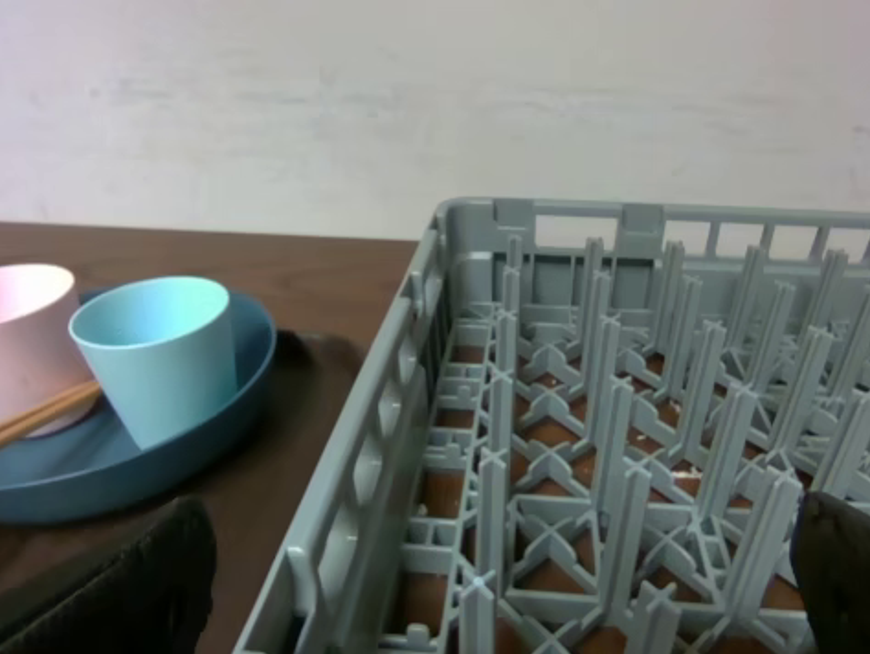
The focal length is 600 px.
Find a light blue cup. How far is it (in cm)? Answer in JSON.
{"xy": [138, 313], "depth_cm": 33.0}
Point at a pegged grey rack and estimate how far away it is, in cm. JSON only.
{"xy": [615, 392], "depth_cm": 26.4}
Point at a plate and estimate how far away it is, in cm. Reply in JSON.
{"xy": [8, 493], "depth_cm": 26.3}
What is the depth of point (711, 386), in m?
0.332
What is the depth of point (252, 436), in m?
0.360
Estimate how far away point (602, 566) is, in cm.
24.6
